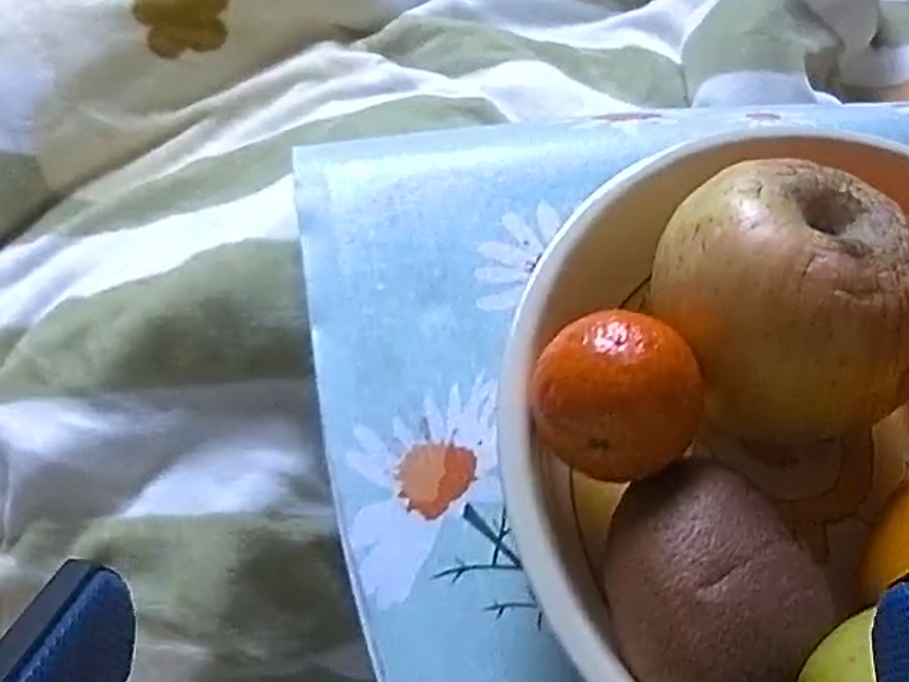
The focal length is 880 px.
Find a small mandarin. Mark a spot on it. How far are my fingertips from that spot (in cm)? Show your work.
Where the fingertips would meet: at (506, 549), depth ≈ 13.1 cm
Small mandarin: at (616, 393), depth ≈ 18.0 cm
Forward = object depth - fingertip depth = 18.0 - 13.1 = 4.9 cm
Right of the fingertips ≈ 2.3 cm
Down from the fingertips ≈ -1.9 cm
Distance = sqrt(forward^2 + right^2 + down^2) = sqrt(4.9^2 + 2.3^2 + (-1.9)^2) = 5.7 cm
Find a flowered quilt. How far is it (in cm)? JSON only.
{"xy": [12, 87], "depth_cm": 47.6}
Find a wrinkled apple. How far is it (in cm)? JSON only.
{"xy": [801, 296], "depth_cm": 17.8}
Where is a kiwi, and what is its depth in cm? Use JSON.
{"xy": [713, 588], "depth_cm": 16.4}
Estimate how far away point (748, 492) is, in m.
0.186
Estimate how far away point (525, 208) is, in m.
0.273
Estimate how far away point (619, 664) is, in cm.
16.6
